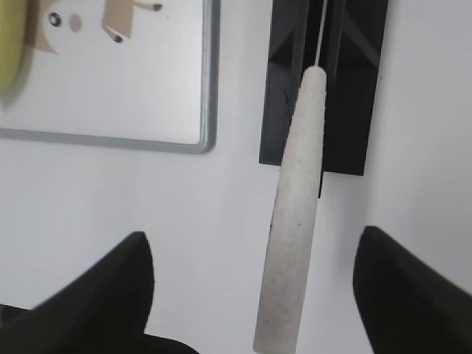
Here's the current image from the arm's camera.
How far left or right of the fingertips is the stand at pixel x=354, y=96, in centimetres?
Right by 7.4 centimetres
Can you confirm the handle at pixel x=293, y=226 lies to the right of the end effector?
Yep
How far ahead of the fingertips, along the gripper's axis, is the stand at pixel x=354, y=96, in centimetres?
Approximately 17.9 centimetres
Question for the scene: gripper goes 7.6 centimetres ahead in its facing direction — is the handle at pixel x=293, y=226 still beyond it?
Nope
